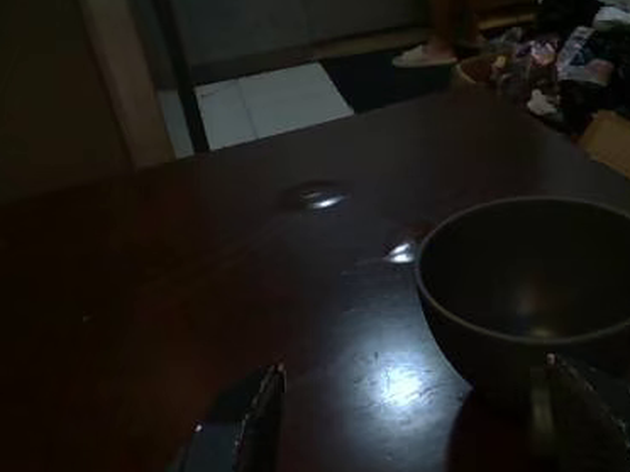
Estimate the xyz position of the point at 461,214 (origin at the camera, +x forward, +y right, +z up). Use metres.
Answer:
(0.301, 0.064, 0.009)

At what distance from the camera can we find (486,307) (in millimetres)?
305

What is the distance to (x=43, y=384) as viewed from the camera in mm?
347

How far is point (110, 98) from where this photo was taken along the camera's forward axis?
922 millimetres

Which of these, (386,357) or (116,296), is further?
(116,296)

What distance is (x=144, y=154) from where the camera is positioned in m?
0.961

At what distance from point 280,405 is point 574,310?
0.741 feet

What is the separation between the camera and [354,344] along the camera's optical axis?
336mm

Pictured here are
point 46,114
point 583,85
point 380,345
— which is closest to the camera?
point 380,345

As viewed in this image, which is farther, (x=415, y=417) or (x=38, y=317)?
(x=38, y=317)

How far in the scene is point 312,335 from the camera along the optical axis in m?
0.346

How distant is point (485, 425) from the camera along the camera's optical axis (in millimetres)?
276

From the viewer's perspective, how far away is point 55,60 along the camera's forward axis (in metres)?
0.894

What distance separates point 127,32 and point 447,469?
2.546ft

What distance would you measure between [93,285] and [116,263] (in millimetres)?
24

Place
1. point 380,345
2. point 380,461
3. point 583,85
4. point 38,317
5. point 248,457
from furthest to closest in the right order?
point 583,85
point 38,317
point 380,345
point 380,461
point 248,457

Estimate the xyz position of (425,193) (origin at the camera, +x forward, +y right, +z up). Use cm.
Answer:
(45.7, 7.3, 2.7)

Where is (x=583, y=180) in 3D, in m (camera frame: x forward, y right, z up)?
(0.438, 0.173, 0.036)

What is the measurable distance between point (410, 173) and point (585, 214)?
0.204m

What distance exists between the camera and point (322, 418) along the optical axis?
29.5 centimetres

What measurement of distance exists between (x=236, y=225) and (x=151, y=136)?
538mm

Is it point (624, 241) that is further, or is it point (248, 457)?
point (624, 241)

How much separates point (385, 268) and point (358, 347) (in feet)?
0.229
